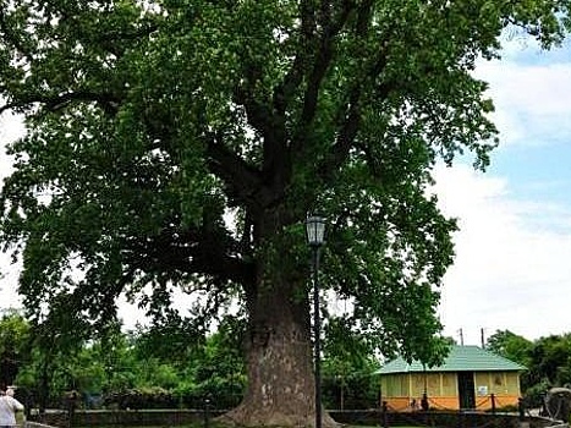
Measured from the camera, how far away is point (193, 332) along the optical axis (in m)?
26.3

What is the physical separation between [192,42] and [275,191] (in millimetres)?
5714

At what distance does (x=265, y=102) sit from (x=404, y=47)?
3.46 m

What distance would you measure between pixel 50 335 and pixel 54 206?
12.1ft

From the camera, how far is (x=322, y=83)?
20.2 m

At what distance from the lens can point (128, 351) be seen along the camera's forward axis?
51.6 meters

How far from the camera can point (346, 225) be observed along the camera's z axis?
20.3 meters

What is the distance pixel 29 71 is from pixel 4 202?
4795 millimetres

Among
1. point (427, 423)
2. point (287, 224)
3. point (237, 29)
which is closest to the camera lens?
point (237, 29)

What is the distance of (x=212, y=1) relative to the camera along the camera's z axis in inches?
712

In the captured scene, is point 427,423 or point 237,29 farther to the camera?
point 427,423

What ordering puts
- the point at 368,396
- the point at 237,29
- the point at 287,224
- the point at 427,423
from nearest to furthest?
the point at 237,29 < the point at 287,224 < the point at 427,423 < the point at 368,396

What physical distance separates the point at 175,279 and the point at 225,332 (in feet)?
11.7

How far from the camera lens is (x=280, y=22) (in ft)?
58.2

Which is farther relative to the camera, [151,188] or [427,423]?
[427,423]

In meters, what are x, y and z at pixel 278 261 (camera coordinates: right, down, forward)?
(-0.17, 1.06, 19.19)

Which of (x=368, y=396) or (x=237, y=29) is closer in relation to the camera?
(x=237, y=29)

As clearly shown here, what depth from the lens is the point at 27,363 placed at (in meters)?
43.4

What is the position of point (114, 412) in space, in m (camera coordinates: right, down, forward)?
(-6.59, 7.65, 32.68)

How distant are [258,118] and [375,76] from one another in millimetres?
2979

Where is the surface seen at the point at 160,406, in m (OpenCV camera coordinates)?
(-6.01, 9.28, 40.99)

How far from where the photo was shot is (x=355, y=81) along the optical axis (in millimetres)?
19168

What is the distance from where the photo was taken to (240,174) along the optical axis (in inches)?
840
